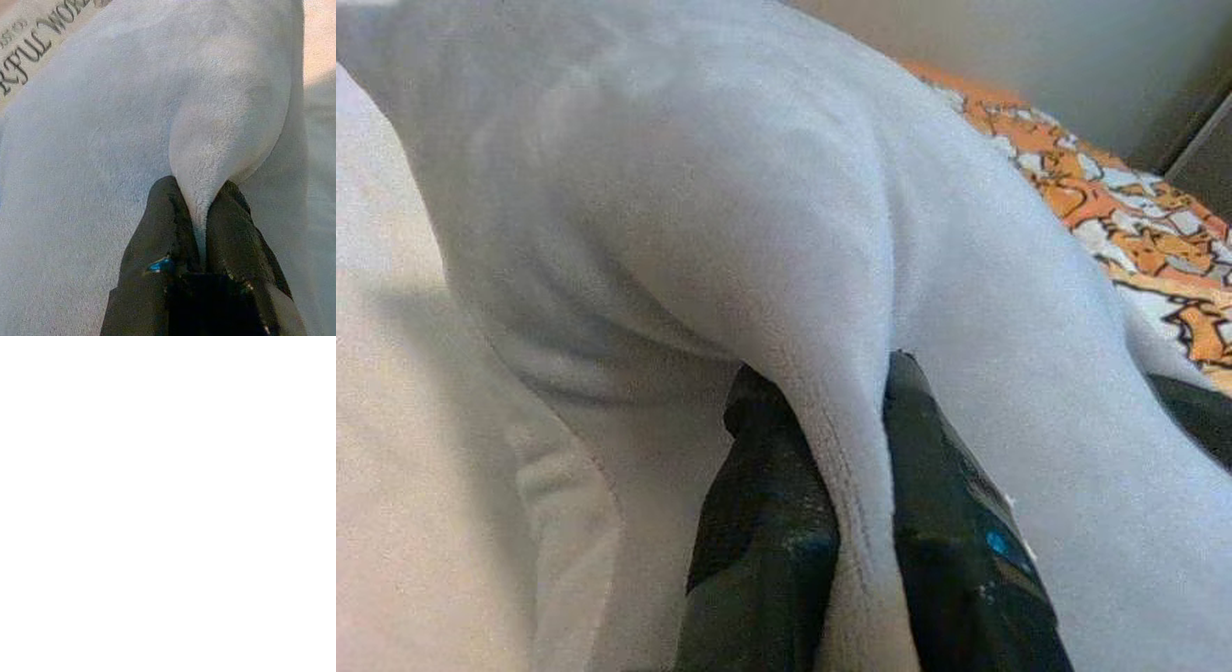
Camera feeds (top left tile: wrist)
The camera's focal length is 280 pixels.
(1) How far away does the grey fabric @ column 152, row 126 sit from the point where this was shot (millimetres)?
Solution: 109mm
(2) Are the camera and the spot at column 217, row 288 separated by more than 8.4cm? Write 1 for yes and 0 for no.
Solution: 0
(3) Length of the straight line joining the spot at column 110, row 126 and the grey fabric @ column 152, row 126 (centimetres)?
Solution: 1.9cm
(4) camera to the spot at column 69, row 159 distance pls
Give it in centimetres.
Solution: 11.6cm
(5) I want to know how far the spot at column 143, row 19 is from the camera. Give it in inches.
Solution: 5.8in
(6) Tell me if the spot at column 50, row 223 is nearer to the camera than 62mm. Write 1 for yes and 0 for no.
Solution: 0
